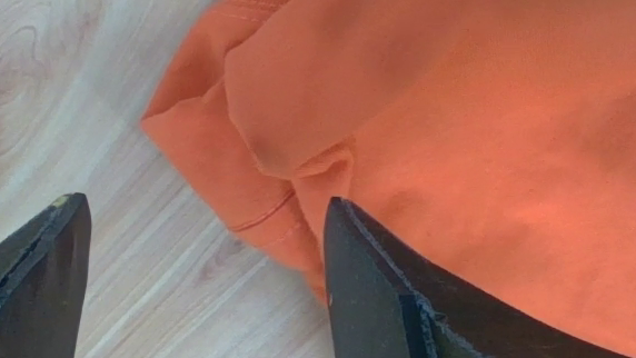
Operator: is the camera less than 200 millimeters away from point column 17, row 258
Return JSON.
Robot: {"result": true}
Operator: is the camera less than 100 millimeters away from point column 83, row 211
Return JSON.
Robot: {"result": false}
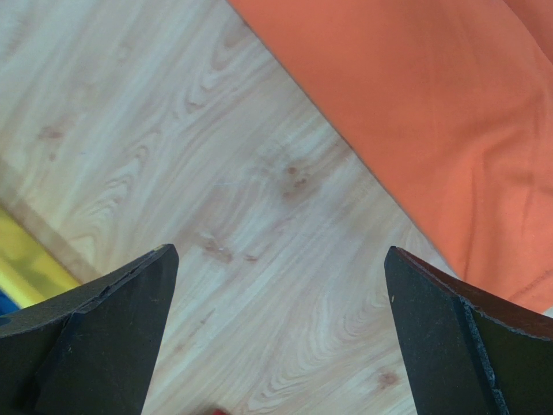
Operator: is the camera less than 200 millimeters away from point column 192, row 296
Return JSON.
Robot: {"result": false}
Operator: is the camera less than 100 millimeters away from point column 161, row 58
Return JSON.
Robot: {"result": false}
